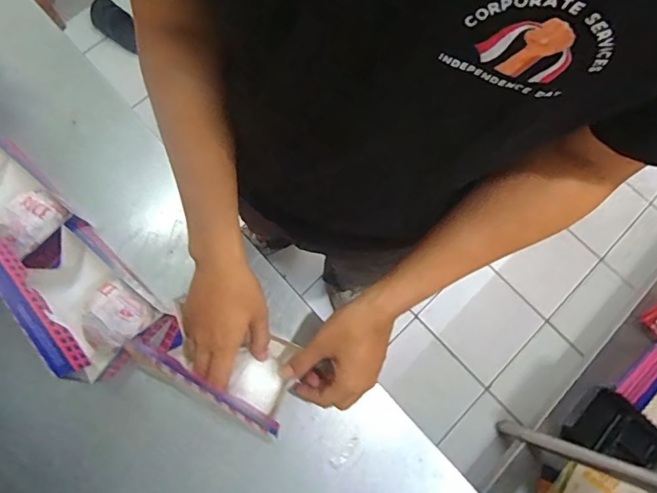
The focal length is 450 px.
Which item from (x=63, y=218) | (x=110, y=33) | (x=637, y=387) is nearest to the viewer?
(x=63, y=218)

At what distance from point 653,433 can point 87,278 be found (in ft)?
4.437

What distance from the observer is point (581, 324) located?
147.9cm

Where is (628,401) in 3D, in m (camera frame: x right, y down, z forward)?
(0.775, 0.398, 1.230)

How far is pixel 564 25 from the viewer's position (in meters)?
0.205

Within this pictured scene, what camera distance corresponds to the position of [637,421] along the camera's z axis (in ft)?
3.954

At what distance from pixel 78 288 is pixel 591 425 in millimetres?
1258

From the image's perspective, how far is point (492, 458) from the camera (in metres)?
1.261

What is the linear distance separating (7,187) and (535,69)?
26.42 inches

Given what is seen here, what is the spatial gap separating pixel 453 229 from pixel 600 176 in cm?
12.7

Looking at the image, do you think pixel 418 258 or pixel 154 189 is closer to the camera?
pixel 418 258

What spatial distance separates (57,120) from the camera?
0.626m

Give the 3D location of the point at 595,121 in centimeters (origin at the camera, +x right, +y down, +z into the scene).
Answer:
(17.8, -8.5, 30.4)

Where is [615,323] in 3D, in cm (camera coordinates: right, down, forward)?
(82.9, 21.8, 136.1)

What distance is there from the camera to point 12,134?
601 mm

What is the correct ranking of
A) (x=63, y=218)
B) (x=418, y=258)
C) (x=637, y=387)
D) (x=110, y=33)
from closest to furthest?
(x=418, y=258) → (x=63, y=218) → (x=637, y=387) → (x=110, y=33)

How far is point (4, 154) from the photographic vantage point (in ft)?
1.923

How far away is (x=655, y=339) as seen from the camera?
1.305 m

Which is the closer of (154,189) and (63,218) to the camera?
(63,218)

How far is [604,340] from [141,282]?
1.299 m

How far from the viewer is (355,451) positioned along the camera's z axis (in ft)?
1.844

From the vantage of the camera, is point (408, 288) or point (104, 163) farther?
point (104, 163)

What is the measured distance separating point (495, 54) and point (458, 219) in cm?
22.4
